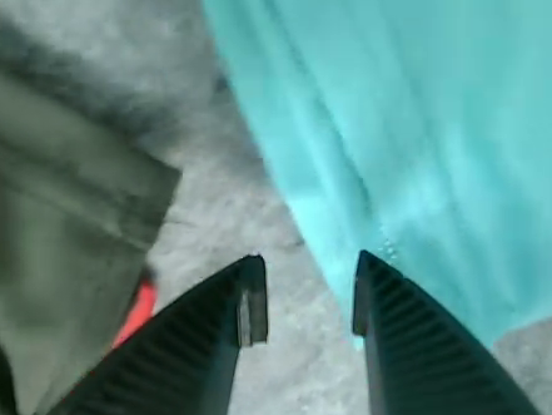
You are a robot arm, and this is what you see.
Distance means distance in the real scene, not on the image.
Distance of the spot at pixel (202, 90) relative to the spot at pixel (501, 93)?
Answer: 0.071 m
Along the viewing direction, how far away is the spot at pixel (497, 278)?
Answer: 0.165 m
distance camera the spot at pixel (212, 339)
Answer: 0.104 m
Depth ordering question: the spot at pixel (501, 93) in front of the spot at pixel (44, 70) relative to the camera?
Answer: no
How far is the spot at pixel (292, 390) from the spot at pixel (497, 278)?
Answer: 0.073 m
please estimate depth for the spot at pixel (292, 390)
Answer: 0.186 m
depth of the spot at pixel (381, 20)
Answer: 0.120 m
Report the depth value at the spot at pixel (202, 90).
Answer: 0.119 m
